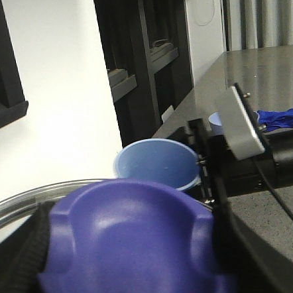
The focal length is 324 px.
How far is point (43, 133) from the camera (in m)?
0.618
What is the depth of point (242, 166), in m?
0.317
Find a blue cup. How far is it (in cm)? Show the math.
Position in the image: (158, 162)
Edges: (119, 153), (200, 170)
Size in pixels = √((200 − 119)² + (170 − 153)²) = 83 px
Physical size ≈ 8.4 cm
Distance = focal length × physical size ÷ size in pixels = 324 × 8.4 ÷ 83 = 32.8 cm
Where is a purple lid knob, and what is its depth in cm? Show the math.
Position in the image: (130, 243)
Edges: (50, 242), (212, 242)
Size in pixels = 212 − 50 = 162 px
Physical size ≈ 4.7 cm
Distance = focal length × physical size ÷ size in pixels = 324 × 4.7 ÷ 162 = 9.4 cm
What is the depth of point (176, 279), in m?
0.093
